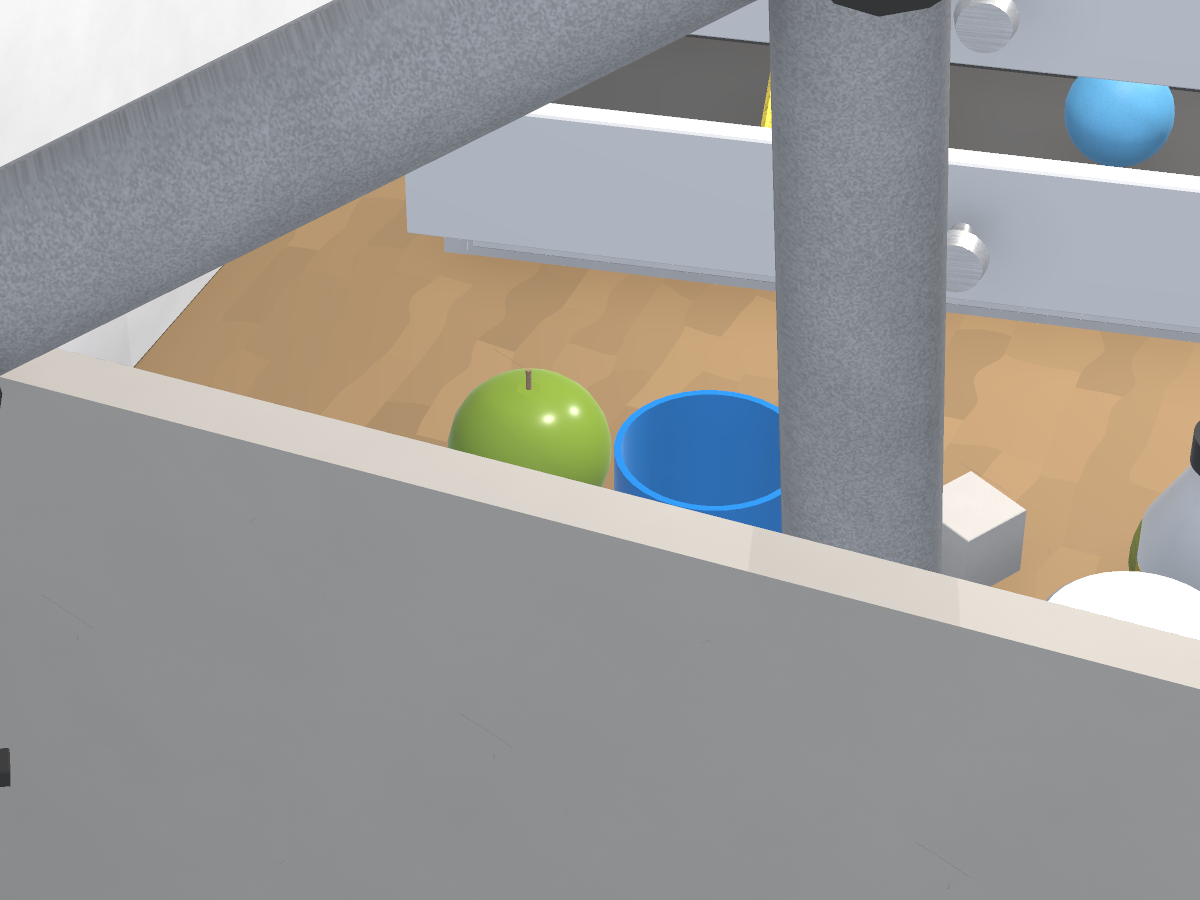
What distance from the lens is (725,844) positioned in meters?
0.979

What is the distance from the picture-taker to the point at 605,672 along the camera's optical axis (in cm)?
95.6

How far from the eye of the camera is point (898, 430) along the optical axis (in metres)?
0.993

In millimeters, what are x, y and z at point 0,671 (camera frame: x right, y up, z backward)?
(-202, -75, -1067)

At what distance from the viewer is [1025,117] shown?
1.489 metres

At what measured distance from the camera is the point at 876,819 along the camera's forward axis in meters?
0.948

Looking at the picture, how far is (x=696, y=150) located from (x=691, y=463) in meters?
0.139

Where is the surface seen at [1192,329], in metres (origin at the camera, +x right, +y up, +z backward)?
(0.281, 0.057, -1.499)

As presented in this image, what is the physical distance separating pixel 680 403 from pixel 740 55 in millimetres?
293

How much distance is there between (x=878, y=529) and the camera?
40.02 inches

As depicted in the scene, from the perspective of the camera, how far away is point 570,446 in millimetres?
1366

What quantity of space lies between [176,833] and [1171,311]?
514 mm

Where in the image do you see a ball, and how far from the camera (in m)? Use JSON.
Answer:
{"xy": [1118, 120], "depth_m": 1.422}

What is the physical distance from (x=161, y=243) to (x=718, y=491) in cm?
48.5

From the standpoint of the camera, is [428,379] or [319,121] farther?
[428,379]

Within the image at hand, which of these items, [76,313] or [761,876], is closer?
[76,313]

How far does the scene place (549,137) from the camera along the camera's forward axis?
136.8cm
